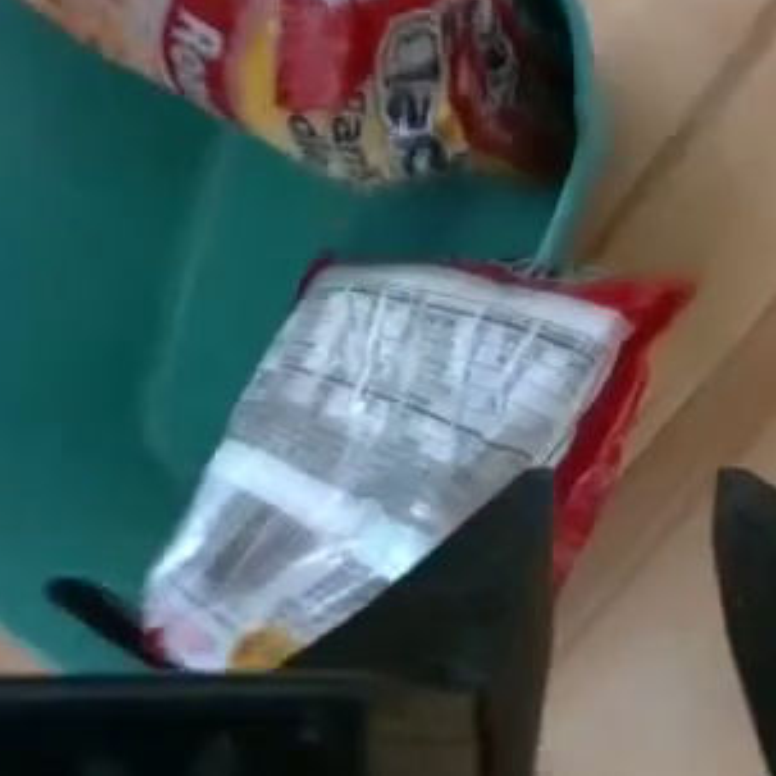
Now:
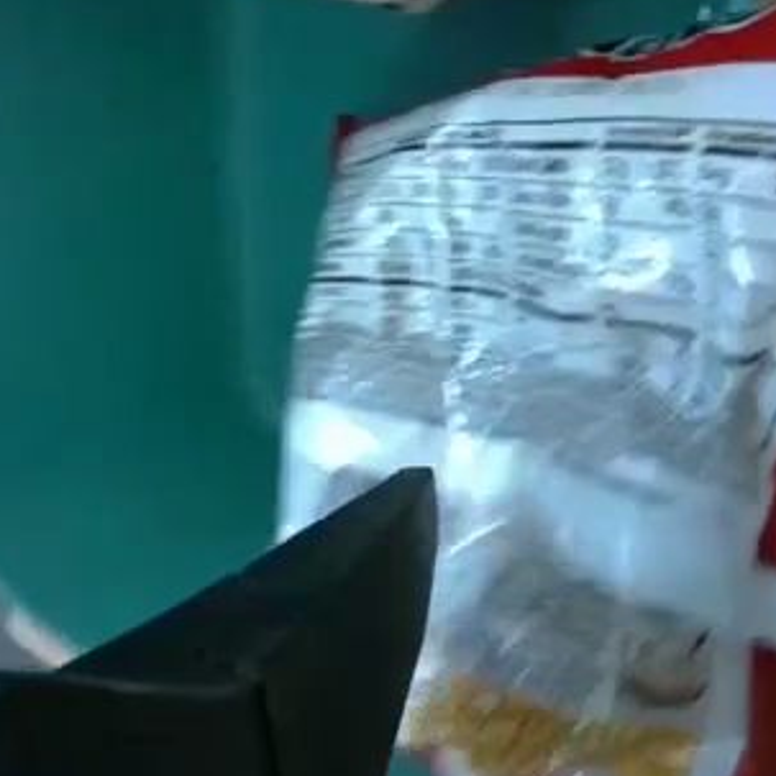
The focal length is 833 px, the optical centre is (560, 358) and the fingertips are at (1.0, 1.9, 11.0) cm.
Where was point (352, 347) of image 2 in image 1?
[285, 415]
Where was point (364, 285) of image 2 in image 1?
[310, 376]
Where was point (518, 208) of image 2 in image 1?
[423, 345]
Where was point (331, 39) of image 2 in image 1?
[291, 187]
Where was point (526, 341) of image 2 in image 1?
[402, 432]
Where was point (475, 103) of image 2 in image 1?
[414, 274]
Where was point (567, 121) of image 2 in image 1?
[464, 299]
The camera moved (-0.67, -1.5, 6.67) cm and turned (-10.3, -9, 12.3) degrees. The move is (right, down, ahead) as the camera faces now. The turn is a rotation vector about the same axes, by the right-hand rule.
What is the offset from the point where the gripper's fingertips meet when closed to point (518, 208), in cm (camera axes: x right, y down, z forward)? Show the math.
In image 1: (423, 345)
Lens distortion: too large to triangulate
Depth by eye ≈ 10.8 cm
Right of the camera = (x − centre x) × depth ÷ focal length = (518 − 560) × 10.8 ÷ 833 = -0.5 cm
Down from the camera = (y − centre y) × depth ÷ focal length = (208 − 358) × 10.8 ÷ 833 = -1.9 cm
Offset = (right, down, depth) − fingertips = (-0.5, -1.9, 10.8) − (1.0, 1.9, 11.0) = (-1.5, -3.8, -0.2) cm
Is that point where the fingertips would close? no
